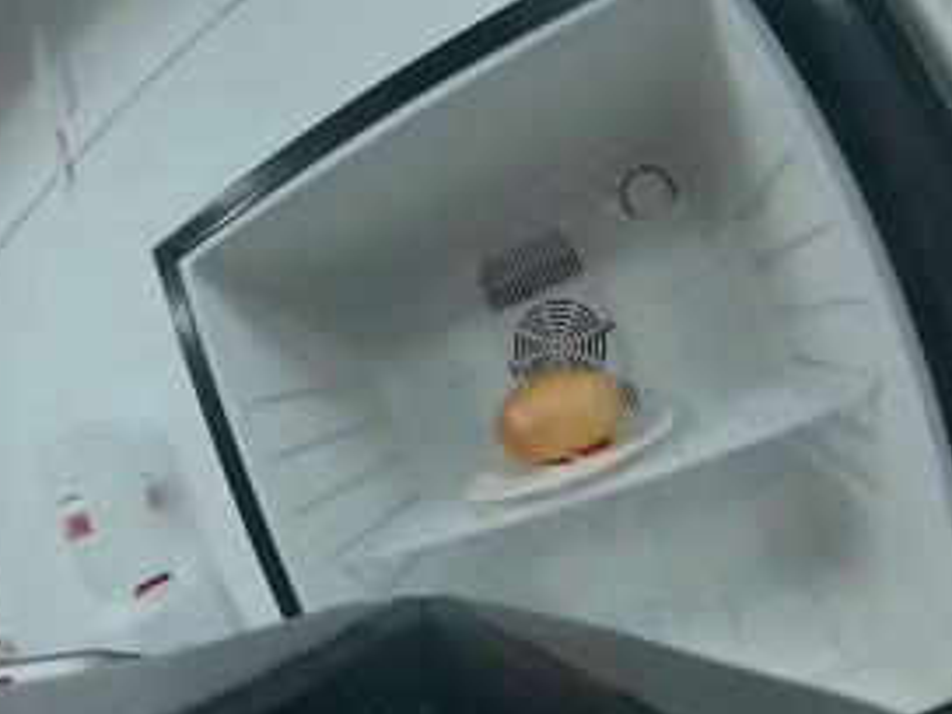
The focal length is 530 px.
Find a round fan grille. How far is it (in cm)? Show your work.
Pixel: (561, 334)
Endpoints: (512, 337), (607, 337)
Size in pixels = 607 − 512 = 95 px
True size ≈ 8.2 cm
Depth = focal length × true size ÷ size in pixels = 530 × 8.2 ÷ 95 = 45.7 cm
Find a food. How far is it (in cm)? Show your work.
Pixel: (561, 418)
Endpoints: (498, 418), (621, 418)
Size in pixels = 621 − 498 = 123 px
True size ≈ 8.3 cm
Depth = focal length × true size ÷ size in pixels = 530 × 8.3 ÷ 123 = 35.8 cm
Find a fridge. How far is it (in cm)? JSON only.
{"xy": [764, 166], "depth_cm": 27.1}
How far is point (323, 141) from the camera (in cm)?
29.5
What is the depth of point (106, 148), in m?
1.332
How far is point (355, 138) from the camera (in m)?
0.289
